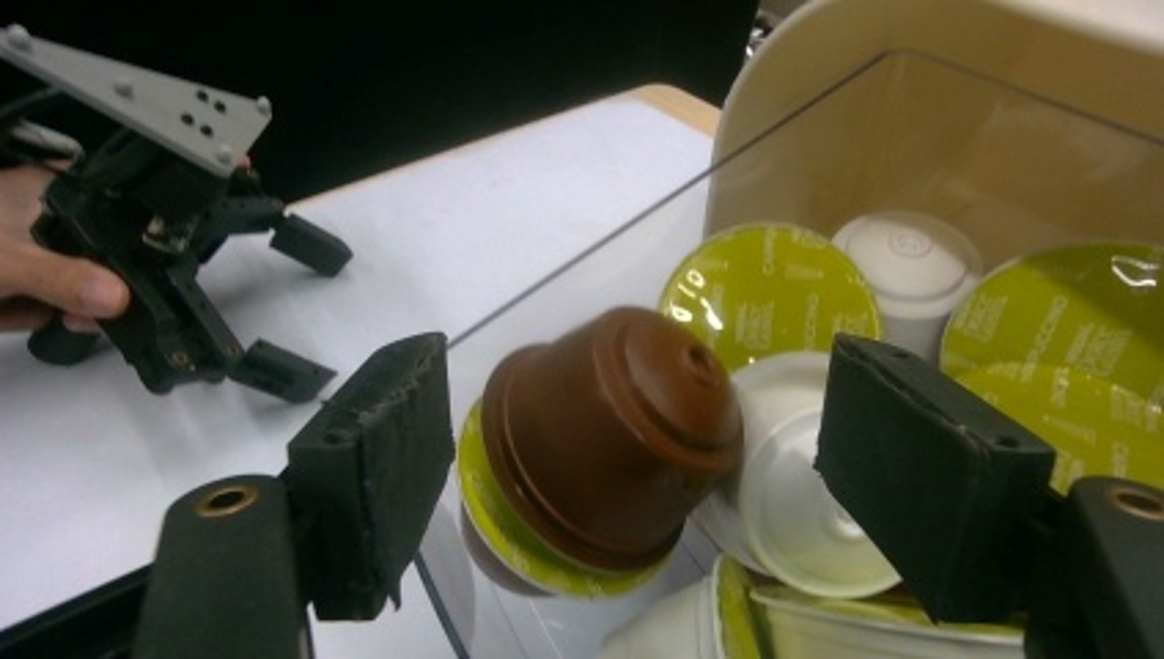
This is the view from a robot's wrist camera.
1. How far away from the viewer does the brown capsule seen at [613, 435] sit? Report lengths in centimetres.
Its depth is about 9.7 cm.
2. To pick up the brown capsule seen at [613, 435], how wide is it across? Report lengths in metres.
roughly 0.045 m
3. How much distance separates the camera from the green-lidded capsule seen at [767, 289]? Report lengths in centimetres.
About 14.0 cm from the camera.
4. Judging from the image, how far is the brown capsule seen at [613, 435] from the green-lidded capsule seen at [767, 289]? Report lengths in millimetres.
About 63 mm apart.
